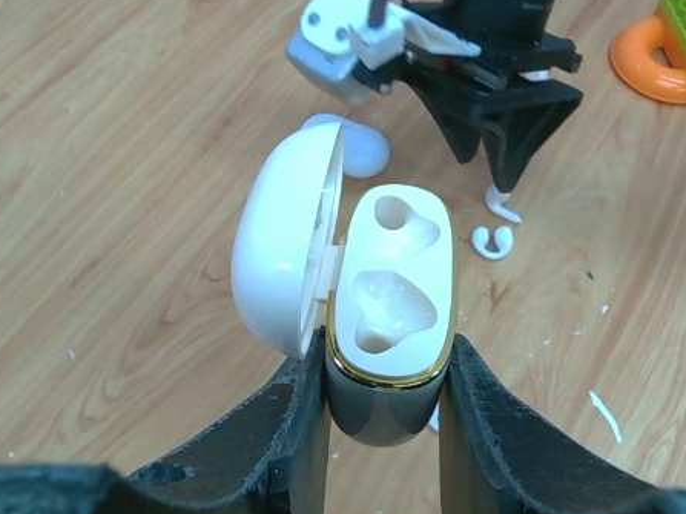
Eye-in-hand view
Going straight from the charging case seen at <392, 338> to the surface at <16, 62> covers 54.4 cm.
From the lens, the charging case seen at <392, 338> is about 11.2 cm away.
The real-world distance between the surface at <358, 413> and the surface at <267, 461> is approximately 3.6 cm.
From the lens, the surface at <649, 454> is about 37.0 cm away.
